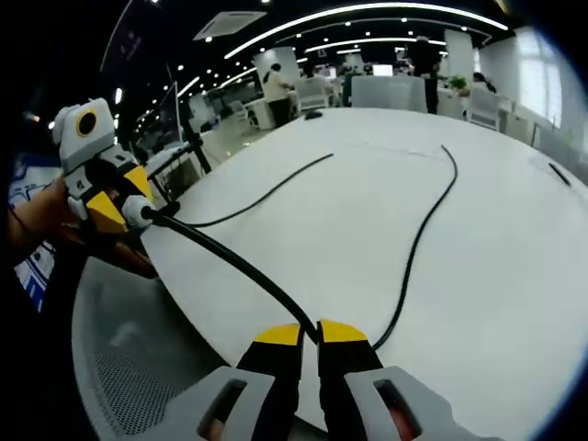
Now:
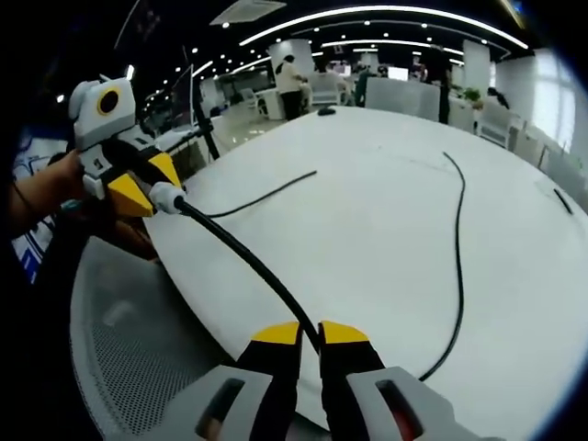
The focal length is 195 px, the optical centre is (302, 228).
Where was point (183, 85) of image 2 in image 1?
[171, 103]
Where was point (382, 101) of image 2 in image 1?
[368, 99]
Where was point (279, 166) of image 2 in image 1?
[269, 173]
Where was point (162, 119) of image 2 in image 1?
[155, 139]
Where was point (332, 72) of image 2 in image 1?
[318, 76]
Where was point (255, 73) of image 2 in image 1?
[243, 85]
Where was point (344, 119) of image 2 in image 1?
[332, 120]
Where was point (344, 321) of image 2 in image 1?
[342, 319]
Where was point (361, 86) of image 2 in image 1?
[347, 87]
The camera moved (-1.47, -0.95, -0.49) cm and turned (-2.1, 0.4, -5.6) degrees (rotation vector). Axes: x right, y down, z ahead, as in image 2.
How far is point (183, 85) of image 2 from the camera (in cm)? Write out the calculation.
In image 1: (171, 103)
Lens distortion: too large to triangulate
Depth by eye ≈ 46.7 cm
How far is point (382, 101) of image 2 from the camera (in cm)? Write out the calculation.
In image 1: (368, 99)
Lens distortion: too large to triangulate
Depth by eye ≈ 92.1 cm
